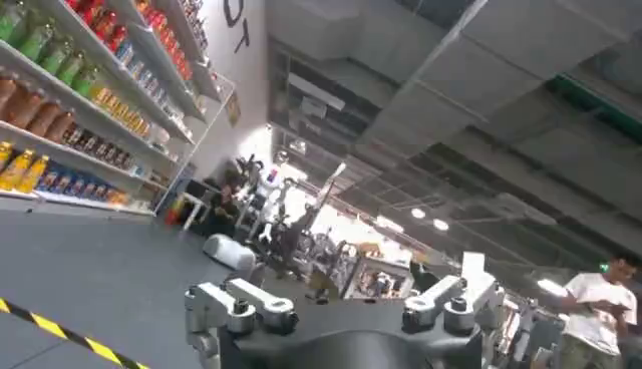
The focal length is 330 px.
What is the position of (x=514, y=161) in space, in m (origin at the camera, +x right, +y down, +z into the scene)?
(2.920, -0.420, 4.970)

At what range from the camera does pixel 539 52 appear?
8.965 ft

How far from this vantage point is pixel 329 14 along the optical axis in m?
3.945

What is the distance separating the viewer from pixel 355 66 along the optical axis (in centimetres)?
507.3

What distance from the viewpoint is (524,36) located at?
266.7cm

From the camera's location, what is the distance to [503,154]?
16.353ft

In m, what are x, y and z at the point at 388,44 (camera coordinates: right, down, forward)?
(0.845, -1.868, 4.207)

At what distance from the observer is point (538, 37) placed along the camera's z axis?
8.582ft

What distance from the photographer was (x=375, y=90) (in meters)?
5.000

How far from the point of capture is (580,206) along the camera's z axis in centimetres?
488.1

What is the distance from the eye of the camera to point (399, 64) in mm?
4408
